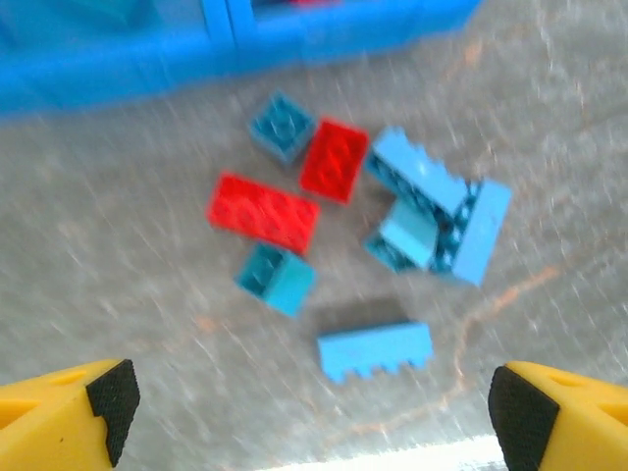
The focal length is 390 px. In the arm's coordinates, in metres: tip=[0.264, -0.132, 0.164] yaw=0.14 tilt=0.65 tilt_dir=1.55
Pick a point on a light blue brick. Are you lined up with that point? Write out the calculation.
Light blue brick: at (285, 128)
Spot straight below the gripper: (288, 336)
Error right in the image ≈ -0.003 m
Error up in the image ≈ 0.129 m
Image right, in the arm's axes = (cos(yaw), sin(yaw)) = (cos(0.14), sin(0.14)) = (0.990, 0.140)
Image up, in the arm's axes = (-sin(yaw), cos(yaw)) = (-0.140, 0.990)
Move = error right * image right + error up * image up = -0.003 * (0.990, 0.140) + 0.129 * (-0.140, 0.990) = (-0.021, 0.127) m
Goal = tip + move = (0.264, -0.132) + (-0.021, 0.127) = (0.243, -0.005) m
Length of the move = sqrt((-0.021)^2 + 0.127^2) = 0.129 m
Lined up (within 0.02 m)? 0.129 >= 0.02, so no
